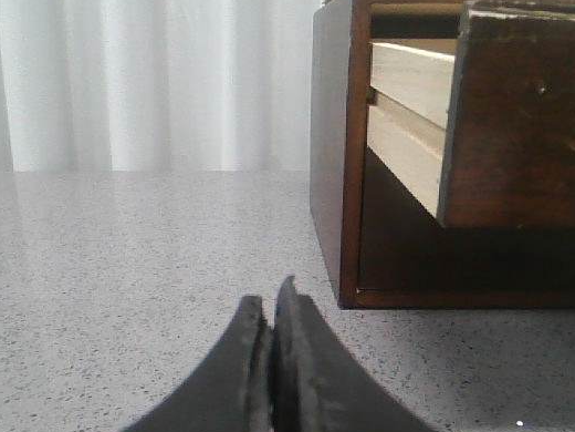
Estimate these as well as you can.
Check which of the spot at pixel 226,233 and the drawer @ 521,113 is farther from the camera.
the spot at pixel 226,233

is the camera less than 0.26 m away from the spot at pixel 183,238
no

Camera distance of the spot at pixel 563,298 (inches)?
14.8 in

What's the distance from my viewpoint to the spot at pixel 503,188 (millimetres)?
201 mm

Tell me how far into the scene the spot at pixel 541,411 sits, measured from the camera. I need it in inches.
10.8 in

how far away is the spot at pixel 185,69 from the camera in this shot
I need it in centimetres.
73.8 cm

